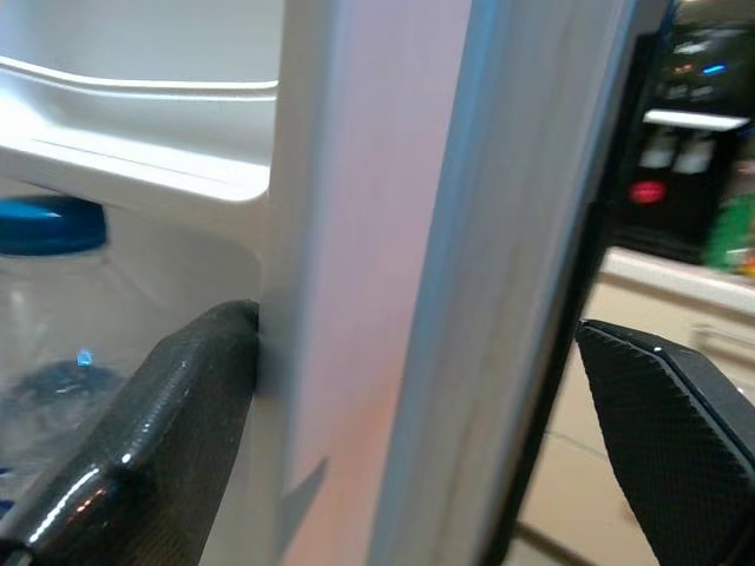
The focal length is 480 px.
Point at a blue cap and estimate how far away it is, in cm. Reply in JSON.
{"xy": [38, 224], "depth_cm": 13.2}
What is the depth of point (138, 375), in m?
0.070
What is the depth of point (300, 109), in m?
0.079
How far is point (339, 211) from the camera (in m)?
0.087
